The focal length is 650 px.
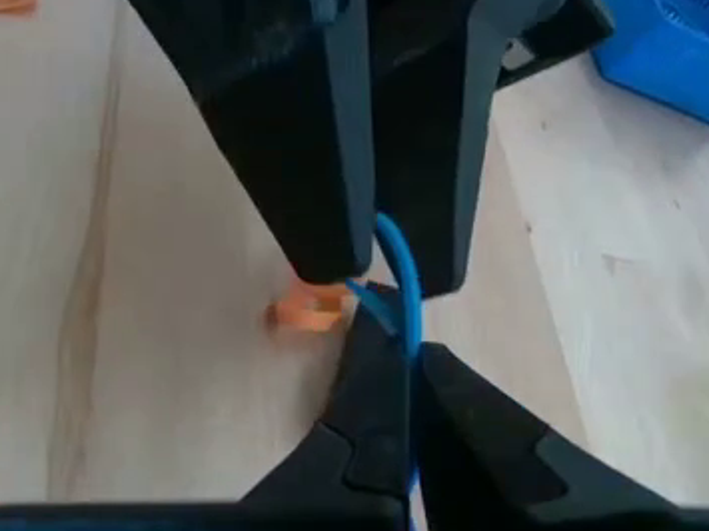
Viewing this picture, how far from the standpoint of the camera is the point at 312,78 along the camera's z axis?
94 millimetres

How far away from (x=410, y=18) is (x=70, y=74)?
0.144 metres

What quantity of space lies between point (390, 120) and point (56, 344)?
0.373ft

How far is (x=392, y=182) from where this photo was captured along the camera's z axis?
0.131m

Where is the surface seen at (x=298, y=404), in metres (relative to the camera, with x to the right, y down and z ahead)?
(-0.018, 0.044, 0.207)

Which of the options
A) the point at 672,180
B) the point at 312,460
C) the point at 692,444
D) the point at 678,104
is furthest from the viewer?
the point at 678,104

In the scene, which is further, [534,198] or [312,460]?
[534,198]

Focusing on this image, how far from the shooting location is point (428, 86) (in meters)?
0.131

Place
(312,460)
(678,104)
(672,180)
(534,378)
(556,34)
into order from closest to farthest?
(312,460)
(556,34)
(534,378)
(672,180)
(678,104)

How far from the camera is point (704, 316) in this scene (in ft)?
1.126

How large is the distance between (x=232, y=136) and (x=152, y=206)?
0.124 metres

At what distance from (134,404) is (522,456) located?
141mm

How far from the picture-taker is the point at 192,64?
10.4 centimetres

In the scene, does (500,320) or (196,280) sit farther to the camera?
(500,320)

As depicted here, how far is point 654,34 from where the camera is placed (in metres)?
0.387

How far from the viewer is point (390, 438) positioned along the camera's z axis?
0.071m

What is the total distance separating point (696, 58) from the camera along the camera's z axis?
0.406 meters

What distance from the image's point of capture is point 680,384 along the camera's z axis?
0.304 metres

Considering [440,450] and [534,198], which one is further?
[534,198]

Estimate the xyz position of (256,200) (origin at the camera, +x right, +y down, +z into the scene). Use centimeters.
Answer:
(-1.6, -1.0, 10.3)

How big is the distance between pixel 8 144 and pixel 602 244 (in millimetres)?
270

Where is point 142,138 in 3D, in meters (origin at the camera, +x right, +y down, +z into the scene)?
(-0.075, -0.045, 0.228)

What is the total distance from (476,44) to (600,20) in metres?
0.067
